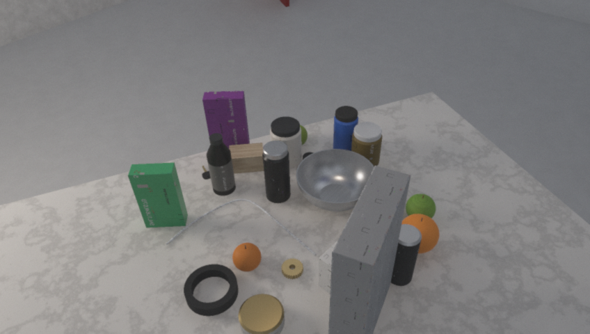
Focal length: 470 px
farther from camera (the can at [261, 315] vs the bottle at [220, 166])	the bottle
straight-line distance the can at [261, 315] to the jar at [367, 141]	20 inches
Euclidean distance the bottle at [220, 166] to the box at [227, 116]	6 inches
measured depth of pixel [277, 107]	103 inches
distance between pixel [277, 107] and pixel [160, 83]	31 inches
